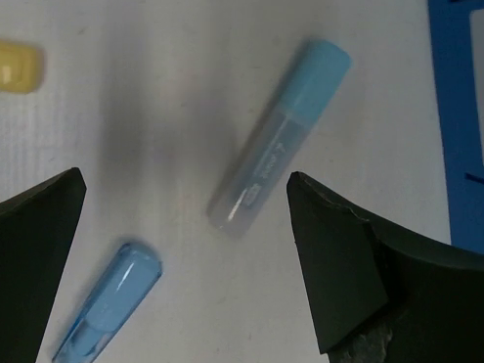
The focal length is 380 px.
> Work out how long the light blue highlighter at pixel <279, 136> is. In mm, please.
Around 120 mm.
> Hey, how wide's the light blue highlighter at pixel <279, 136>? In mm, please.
Around 29 mm.
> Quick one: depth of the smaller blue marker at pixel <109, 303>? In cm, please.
Around 20.9 cm.
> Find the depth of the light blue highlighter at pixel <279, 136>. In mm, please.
Around 218 mm.
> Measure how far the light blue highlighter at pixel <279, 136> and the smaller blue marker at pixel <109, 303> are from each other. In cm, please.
Around 13.2 cm.
